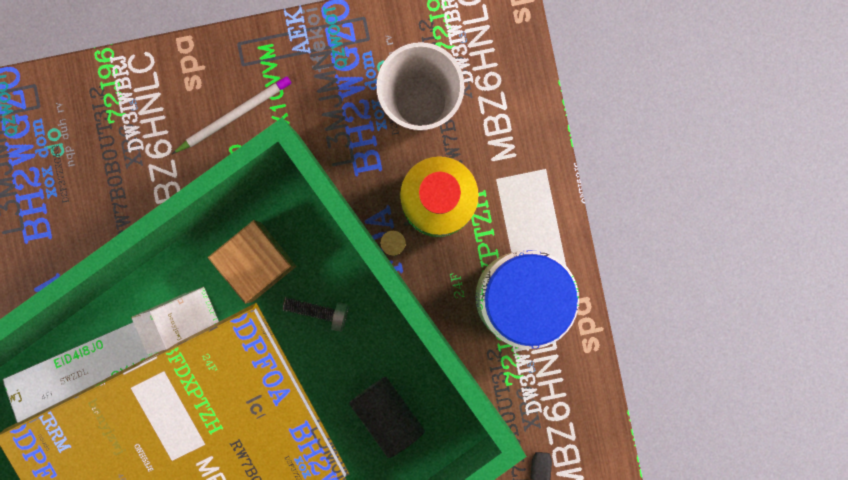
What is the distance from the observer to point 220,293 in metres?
1.034

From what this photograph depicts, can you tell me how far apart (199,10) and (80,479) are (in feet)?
3.609

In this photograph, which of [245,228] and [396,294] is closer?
[396,294]

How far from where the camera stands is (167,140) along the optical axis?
1040 millimetres

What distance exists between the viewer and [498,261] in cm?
94.5

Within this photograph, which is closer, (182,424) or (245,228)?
(182,424)

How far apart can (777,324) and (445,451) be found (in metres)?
0.991

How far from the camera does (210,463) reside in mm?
922

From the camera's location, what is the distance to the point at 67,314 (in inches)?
39.88

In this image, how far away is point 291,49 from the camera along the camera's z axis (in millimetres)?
1042

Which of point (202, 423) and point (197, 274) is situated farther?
point (197, 274)

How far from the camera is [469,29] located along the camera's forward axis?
104.2 cm

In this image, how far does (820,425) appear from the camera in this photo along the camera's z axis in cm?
188.0

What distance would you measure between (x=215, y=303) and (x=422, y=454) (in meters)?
0.207

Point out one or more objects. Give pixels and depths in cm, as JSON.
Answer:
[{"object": "cup", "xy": [420, 86], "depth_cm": 103.7}, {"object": "jar", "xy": [527, 298], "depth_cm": 92.5}]

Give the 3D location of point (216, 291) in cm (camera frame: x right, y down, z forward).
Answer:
(-16.8, 4.2, 103.5)

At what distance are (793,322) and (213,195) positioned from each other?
1.177 meters

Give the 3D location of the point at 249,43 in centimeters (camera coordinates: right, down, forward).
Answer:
(-14.2, -16.0, 104.2)
